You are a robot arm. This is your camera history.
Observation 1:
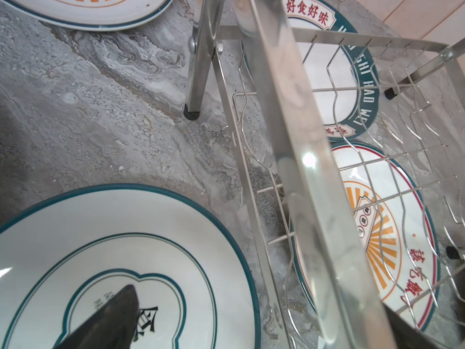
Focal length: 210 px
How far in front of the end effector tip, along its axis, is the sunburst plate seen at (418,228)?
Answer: 138 millimetres
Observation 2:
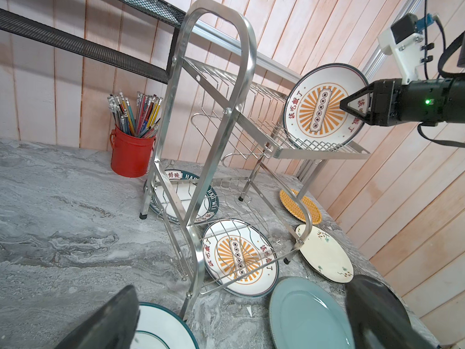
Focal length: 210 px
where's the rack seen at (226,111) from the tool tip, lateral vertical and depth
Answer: left: 14 millimetres, up: 41 millimetres and forward: 181 millimetres
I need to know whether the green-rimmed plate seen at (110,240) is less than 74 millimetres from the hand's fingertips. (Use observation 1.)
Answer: nope
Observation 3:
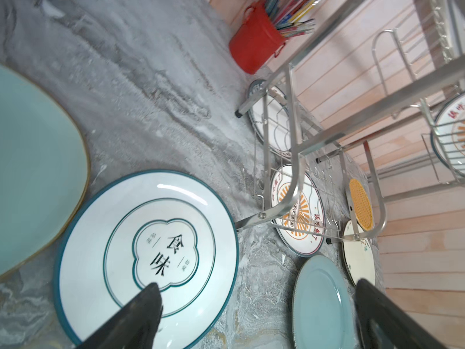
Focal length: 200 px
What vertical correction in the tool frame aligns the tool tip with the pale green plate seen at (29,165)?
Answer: up: 12 millimetres
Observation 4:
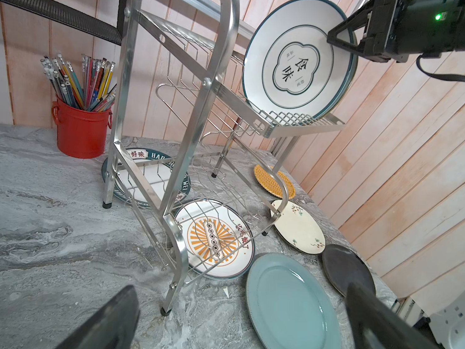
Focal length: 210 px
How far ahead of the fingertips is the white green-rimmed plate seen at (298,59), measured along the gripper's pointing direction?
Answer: 367 millimetres
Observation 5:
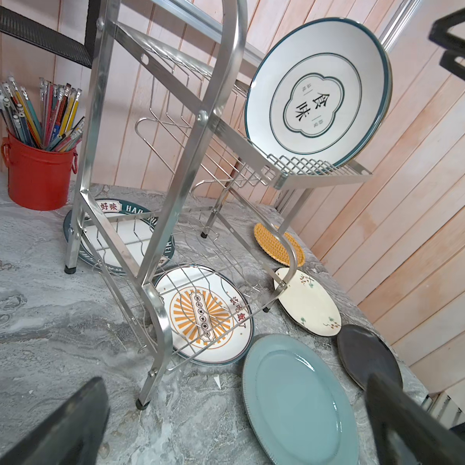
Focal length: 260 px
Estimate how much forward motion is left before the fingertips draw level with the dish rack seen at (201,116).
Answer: 151 millimetres
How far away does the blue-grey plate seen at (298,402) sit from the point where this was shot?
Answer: 445 millimetres
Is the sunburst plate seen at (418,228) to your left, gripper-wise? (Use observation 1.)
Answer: nope
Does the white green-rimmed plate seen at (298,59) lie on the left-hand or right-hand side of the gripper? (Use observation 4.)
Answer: right
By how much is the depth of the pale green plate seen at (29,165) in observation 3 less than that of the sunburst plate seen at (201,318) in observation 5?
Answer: 278 millimetres
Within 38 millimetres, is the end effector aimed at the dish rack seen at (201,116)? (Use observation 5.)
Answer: nope
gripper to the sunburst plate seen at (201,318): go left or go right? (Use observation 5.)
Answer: left
